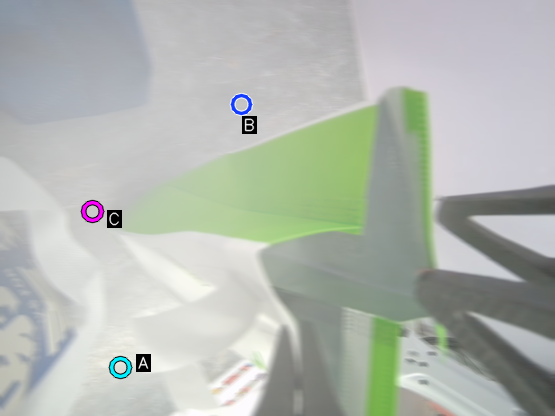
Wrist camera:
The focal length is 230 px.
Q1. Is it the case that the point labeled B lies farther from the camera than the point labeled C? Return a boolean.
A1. true

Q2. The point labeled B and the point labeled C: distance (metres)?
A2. About 0.227 m apart.

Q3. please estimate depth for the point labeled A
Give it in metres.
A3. 0.282 m.

